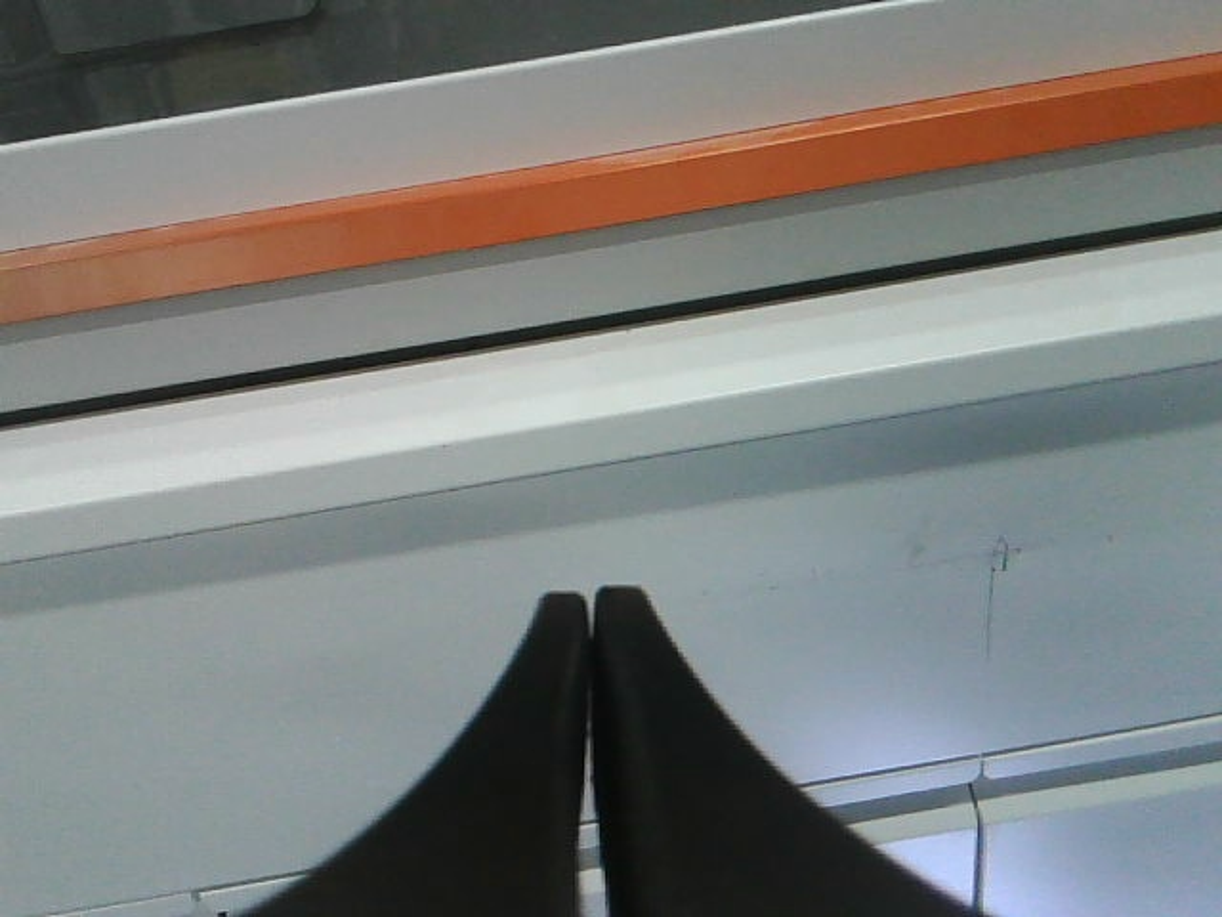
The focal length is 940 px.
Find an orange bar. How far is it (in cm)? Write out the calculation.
Location: (1028, 119)
Endpoints: (605, 157), (616, 223)
Apparent size = sqrt((616 - 605)^2 + (223 - 157)^2) = 67 px
Physical size ≈ 2.4 cm
Distance from the camera = focal length * physical size / apparent size = 940 * 2.4 / 67 = 33.7 cm
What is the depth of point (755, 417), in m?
0.340
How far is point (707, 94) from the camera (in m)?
0.344
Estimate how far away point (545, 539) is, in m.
0.363
